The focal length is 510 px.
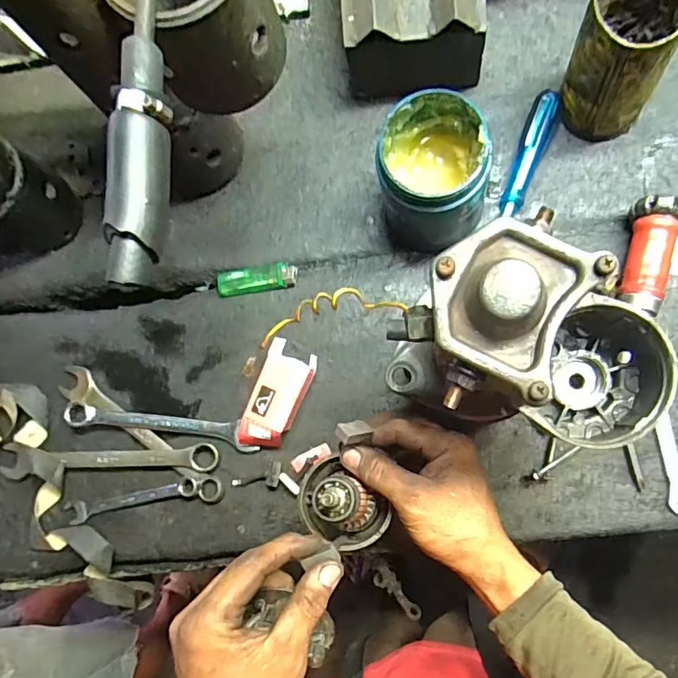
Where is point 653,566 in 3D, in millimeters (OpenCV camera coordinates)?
(799, 579, 1140)

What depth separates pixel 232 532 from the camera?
0.503 meters

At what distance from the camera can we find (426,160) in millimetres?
489

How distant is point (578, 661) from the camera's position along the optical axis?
0.269 meters

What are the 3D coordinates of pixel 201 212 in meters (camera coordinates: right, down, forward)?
(-0.136, -0.120, 0.573)

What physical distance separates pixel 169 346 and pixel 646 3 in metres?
0.522

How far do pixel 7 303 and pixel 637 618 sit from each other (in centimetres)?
142.3

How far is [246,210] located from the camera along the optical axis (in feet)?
1.842

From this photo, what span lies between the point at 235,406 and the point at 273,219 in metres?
0.191

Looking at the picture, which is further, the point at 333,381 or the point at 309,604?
the point at 333,381

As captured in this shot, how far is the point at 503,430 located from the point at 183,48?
374mm

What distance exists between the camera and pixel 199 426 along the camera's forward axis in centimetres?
52.4

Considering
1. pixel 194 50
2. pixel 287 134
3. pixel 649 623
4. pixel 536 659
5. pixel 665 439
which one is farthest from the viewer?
pixel 649 623

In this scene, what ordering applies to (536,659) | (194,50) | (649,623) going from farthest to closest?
(649,623) > (194,50) > (536,659)

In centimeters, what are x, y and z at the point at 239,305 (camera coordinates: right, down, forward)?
(-9.6, -2.7, 54.4)

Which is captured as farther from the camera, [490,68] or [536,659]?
[490,68]

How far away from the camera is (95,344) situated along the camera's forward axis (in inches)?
22.53

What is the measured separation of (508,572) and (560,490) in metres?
0.174

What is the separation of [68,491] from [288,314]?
29.7cm

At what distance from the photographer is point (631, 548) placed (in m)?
1.147

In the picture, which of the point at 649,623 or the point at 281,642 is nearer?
the point at 281,642

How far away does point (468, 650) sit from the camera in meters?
0.469

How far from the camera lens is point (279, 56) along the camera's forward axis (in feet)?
1.273
